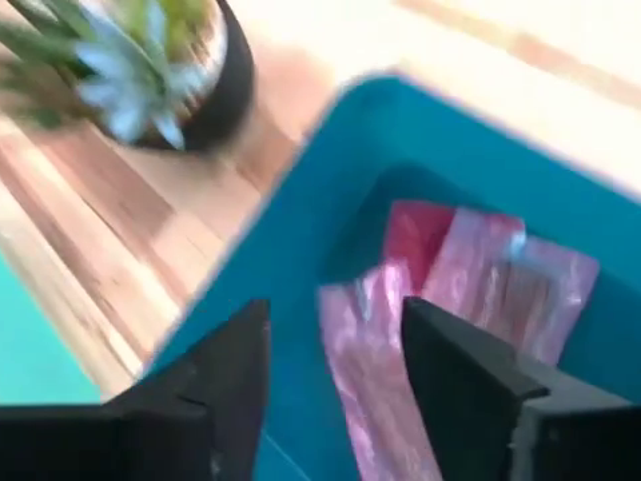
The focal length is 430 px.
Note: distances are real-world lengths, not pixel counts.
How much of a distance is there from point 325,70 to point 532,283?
0.168 m

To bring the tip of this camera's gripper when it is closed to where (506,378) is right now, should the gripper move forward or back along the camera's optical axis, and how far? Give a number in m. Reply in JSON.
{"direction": "back", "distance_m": 0.043}

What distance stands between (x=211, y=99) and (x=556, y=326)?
198 millimetres

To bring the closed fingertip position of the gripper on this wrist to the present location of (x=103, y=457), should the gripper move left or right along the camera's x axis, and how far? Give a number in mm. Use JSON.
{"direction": "left", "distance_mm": 23}

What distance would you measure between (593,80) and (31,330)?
38.7 cm

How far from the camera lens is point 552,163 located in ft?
0.496

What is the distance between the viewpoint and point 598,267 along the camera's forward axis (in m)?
0.193

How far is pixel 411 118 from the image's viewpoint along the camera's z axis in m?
0.189

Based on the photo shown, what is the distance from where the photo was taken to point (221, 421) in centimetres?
6.1

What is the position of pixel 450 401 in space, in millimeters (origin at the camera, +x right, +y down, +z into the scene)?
(24, 29, 80)

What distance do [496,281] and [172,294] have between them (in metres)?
0.189

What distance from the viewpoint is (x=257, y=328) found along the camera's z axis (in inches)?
3.34

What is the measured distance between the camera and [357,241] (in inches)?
9.24

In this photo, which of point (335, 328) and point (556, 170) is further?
point (335, 328)

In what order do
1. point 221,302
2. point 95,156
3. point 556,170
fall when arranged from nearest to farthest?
point 556,170 → point 221,302 → point 95,156

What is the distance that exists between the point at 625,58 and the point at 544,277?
0.366 feet

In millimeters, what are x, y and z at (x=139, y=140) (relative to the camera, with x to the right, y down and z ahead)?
(-97, -53, 227)

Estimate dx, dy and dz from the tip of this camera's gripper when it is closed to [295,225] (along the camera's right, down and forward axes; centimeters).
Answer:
(-1.7, -2.6, 9.4)

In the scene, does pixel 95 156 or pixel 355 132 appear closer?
pixel 355 132

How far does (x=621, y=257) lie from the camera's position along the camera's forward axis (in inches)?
6.97

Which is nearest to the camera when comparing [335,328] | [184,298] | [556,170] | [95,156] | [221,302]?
[556,170]

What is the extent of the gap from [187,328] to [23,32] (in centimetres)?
16.7

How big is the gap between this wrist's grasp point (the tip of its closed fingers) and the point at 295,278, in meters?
0.122

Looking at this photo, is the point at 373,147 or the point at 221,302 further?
the point at 373,147

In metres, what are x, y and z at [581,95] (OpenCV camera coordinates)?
(0.125, -0.070, 0.212)

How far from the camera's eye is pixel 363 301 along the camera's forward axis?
0.209 metres

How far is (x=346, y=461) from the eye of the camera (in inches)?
8.52
